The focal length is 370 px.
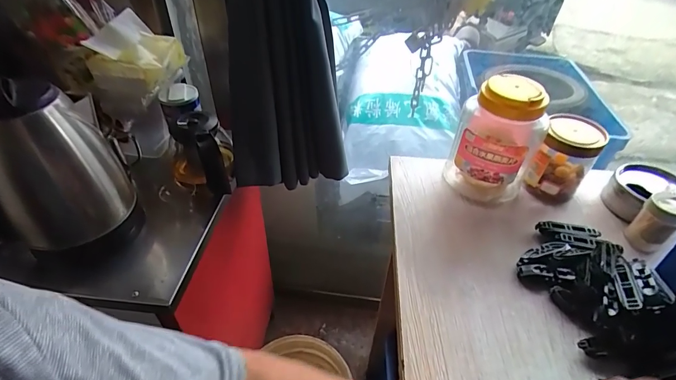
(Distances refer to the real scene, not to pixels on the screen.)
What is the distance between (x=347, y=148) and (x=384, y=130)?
0.432 ft

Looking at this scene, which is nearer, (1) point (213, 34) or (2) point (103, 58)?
(2) point (103, 58)

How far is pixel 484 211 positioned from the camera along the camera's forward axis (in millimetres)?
568

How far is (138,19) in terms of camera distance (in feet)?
1.989

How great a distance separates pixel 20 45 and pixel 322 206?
748 mm

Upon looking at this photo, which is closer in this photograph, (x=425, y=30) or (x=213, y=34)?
(x=213, y=34)

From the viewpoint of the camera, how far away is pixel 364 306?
1.226m

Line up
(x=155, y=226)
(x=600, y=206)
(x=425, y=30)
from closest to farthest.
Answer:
(x=600, y=206) < (x=155, y=226) < (x=425, y=30)

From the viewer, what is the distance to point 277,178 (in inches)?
28.68

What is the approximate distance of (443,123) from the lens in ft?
4.004

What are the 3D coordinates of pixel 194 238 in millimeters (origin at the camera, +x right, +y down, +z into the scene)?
(-248, 84, 646)

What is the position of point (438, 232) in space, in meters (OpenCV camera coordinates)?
(0.143, 0.062, 0.530)

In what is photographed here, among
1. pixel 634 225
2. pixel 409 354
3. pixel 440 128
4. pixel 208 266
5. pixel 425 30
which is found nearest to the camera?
pixel 409 354

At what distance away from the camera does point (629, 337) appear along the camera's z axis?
0.376m

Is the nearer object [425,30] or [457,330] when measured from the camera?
[457,330]

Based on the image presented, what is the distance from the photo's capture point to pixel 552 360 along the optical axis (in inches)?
15.35

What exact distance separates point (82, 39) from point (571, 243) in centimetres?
74.7

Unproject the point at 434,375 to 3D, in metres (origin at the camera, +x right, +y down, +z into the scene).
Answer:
(0.098, 0.188, 0.374)

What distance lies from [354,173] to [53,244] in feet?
2.513

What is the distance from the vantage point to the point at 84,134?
0.472m

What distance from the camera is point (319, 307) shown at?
1.243 m

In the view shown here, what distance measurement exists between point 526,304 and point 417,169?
0.904 ft

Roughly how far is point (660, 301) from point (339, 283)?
36.79 inches
